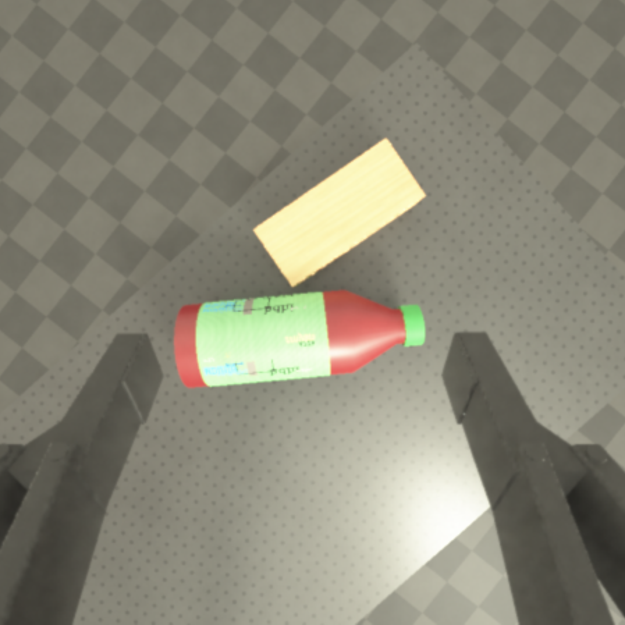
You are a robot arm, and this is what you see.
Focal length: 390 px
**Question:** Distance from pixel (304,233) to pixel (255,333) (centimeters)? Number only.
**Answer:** 8.4

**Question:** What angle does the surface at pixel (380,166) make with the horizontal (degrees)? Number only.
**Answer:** 0

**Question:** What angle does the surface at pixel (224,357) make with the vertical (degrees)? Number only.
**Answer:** 78

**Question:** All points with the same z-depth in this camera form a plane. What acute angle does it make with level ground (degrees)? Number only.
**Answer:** 4

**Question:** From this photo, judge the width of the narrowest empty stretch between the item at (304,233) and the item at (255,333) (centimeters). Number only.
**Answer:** 0.6

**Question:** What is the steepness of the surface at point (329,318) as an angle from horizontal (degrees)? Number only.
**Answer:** 26

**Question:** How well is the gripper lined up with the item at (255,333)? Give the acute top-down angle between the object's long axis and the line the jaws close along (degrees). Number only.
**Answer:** 5

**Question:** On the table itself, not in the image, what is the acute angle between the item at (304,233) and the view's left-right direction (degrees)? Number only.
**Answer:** 34

